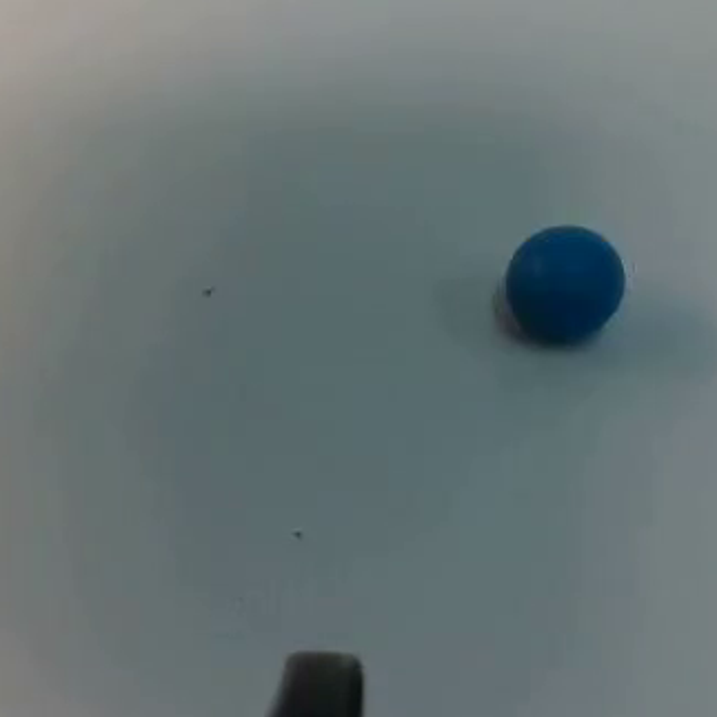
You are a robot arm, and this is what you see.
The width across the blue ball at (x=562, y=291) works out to 45 mm.
